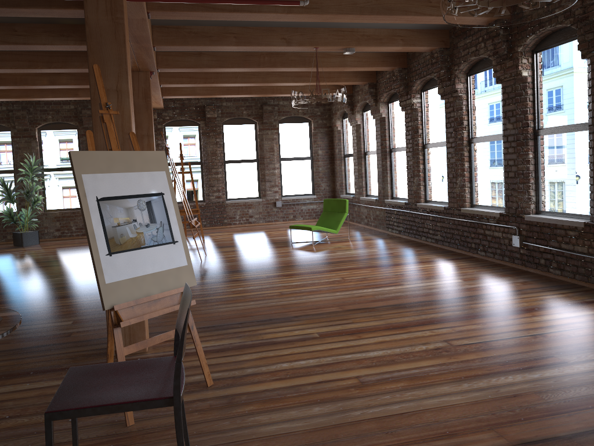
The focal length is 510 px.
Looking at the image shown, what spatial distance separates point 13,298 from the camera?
20.5 feet

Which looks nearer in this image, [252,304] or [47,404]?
[47,404]

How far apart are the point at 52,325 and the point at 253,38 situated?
14.4 ft

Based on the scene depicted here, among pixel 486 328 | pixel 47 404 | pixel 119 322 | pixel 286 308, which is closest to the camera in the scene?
pixel 119 322

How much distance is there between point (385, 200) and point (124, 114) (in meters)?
7.40

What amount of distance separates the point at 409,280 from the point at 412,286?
0.27 meters

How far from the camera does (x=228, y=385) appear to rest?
337 centimetres

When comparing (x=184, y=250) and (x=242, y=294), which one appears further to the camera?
(x=242, y=294)

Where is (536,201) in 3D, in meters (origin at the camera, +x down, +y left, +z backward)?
(0.02, -2.98, -6.40)

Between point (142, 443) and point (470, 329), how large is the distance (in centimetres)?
274

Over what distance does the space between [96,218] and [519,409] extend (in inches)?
104

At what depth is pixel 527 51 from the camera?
248 inches

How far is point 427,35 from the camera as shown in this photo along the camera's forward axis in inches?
303

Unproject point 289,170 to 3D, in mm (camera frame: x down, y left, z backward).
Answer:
(-778, 196, -13899)

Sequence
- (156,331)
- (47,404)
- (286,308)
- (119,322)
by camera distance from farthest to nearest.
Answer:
(286,308) > (156,331) > (47,404) > (119,322)

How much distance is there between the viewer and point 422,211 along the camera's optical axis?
906 centimetres

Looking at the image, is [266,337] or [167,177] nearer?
[167,177]

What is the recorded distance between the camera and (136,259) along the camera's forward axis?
317 centimetres

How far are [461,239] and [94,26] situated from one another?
5998mm

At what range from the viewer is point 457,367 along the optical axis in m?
3.47

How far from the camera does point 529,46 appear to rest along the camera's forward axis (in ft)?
20.4

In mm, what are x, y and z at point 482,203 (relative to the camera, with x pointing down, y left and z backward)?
(63, -2732, -7552)

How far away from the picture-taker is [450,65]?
7.79 meters
